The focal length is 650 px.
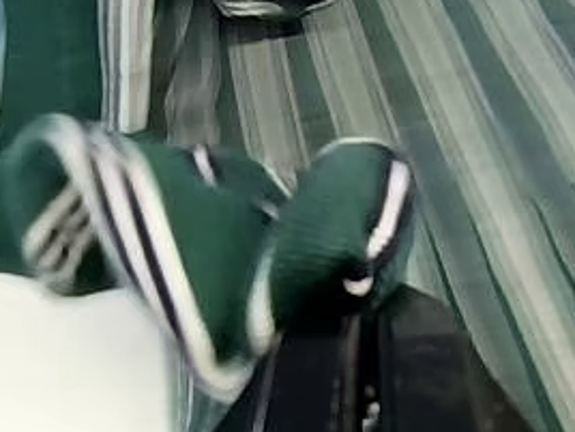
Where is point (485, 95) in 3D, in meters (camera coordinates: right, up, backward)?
(0.080, 0.049, -0.256)

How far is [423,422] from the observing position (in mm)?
62

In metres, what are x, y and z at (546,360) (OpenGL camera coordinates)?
(0.078, -0.044, -0.188)

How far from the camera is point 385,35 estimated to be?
0.293 m

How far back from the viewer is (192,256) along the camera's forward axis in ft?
0.294

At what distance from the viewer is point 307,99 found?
11.10 inches

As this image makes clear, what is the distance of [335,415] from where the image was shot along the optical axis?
0.064m

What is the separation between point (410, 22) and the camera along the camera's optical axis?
293 millimetres

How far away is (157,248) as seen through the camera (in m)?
0.090

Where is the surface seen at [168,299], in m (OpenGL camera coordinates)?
(-0.015, -0.011, -0.088)

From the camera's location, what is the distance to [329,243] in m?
0.082

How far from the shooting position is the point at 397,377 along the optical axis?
0.067 metres
